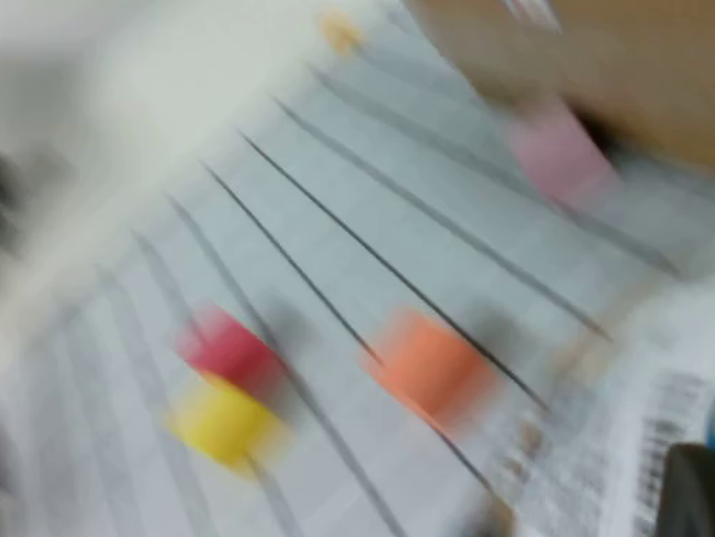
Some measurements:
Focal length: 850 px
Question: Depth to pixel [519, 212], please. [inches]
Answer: Its depth is about 16.7 in.

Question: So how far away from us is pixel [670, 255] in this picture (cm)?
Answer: Around 35.2 cm.

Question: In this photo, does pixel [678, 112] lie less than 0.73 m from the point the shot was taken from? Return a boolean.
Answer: true

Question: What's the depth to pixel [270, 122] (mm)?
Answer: Around 659 mm.

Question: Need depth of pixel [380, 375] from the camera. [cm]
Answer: Roughly 36.3 cm from the viewpoint.

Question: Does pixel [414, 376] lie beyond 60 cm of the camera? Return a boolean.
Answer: false

